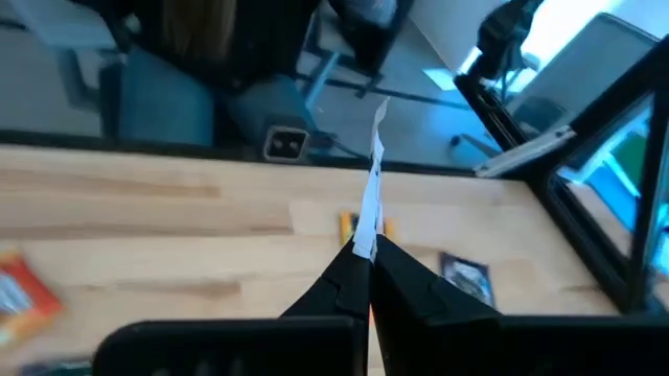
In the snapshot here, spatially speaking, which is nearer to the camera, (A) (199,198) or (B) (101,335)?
(B) (101,335)

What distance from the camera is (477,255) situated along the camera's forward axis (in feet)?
1.445

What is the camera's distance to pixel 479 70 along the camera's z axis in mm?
706

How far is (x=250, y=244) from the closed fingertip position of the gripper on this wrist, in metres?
0.239

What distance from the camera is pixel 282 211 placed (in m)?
0.366

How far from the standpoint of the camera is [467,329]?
1.73 inches

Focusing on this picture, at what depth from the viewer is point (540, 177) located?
0.554 m

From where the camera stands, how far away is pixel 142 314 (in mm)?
252

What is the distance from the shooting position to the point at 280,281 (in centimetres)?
31.3

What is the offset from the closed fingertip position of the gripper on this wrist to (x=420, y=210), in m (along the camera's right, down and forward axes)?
(0.096, 0.011, 0.347)

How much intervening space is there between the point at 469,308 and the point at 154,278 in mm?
278

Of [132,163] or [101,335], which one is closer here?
[101,335]

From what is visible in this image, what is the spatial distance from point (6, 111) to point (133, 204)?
12.76 inches

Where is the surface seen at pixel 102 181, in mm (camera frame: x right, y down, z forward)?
(-219, -7, 308)

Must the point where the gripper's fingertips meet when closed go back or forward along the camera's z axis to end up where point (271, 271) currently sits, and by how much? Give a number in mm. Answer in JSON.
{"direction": "forward", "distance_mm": 207}

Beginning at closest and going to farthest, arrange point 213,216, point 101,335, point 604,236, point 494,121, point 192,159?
1. point 101,335
2. point 213,216
3. point 192,159
4. point 604,236
5. point 494,121

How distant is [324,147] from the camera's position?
0.460m

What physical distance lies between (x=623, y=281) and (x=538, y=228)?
12.8 cm

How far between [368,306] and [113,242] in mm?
289

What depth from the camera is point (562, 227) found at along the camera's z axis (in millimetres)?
557

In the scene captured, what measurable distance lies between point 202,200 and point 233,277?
0.088m

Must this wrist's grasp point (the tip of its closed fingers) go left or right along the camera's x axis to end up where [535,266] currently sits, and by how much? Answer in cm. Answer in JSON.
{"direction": "right", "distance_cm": 26.2}

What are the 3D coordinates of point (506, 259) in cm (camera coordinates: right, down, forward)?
(22.5, 9.6, 45.9)

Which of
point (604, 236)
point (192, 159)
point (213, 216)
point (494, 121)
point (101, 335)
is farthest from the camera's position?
point (494, 121)

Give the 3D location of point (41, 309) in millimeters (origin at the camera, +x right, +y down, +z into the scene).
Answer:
(-205, 82, 229)

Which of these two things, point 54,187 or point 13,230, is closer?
point 13,230

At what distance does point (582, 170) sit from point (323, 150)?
41.6cm
